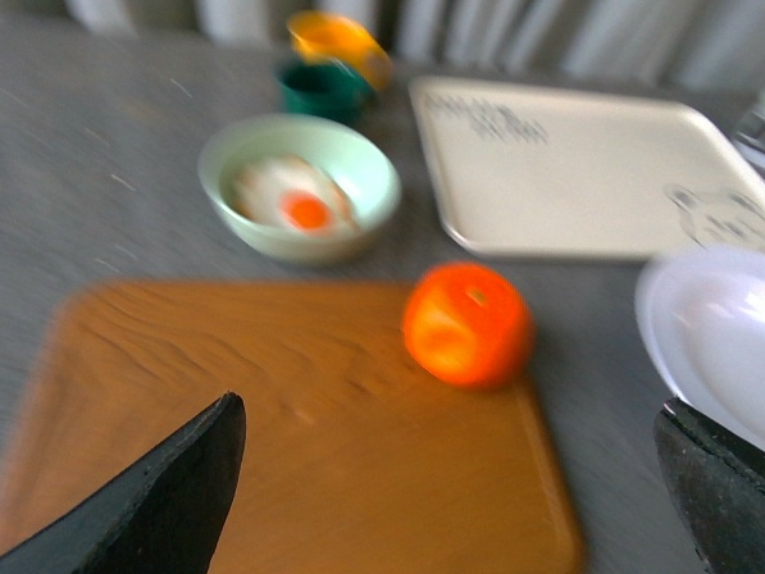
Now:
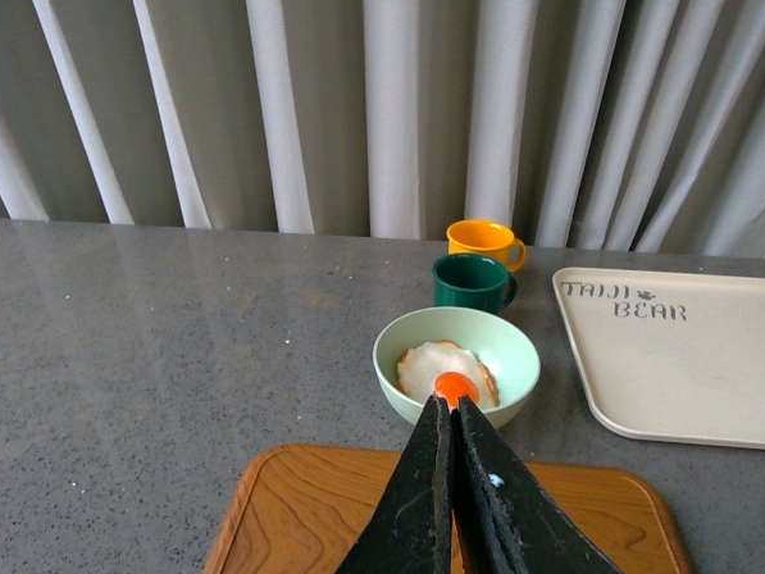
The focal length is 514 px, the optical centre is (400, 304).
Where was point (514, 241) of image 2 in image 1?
[369, 42]
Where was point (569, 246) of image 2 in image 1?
[433, 54]
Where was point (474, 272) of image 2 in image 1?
[323, 75]
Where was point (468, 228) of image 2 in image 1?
[313, 22]
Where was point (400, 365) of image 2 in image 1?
[239, 185]
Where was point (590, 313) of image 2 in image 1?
[449, 128]
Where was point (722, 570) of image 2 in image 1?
[550, 365]
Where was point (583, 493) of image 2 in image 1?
hidden
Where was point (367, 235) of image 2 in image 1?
[194, 28]
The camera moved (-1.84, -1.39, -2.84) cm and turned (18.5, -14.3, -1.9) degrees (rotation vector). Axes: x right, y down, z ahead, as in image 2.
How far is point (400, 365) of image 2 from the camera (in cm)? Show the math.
Match in image 1: (239, 185)
Lens distortion: small
Corrected for the turn = (239, 185) rotated by (-18.5, 14.3, 1.9) degrees = (376, 353)
Shift in x = 376 - 400 = -24 px
Pixels from centre = 376 - 400 = -24 px
Depth = (focal length × move right - pixels from centre × move ahead) / shift = (514 × (-1.84) - (-24) × (-2.84)) / (-24) = (-945.76 - 68.16) / (-24) = -1013.92 / (-24) = 42.2 cm
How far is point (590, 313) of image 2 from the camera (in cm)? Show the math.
Match in image 1: (449, 128)
Lens distortion: small
Corrected for the turn = (449, 128) rotated by (-18.5, 14.3, 1.9) degrees = (582, 300)
Shift in y = 300 - 313 = -13 px
Pixels from centre = 300 - 304 = -4 px
Depth = (focal length × move down - pixels from centre × move ahead) / shift = (514 × (-1.39) - (-4) × (-2.84)) / (-13) = (-714.46 - 11.36) / (-13) = -725.82 / (-13) = 55.8 cm
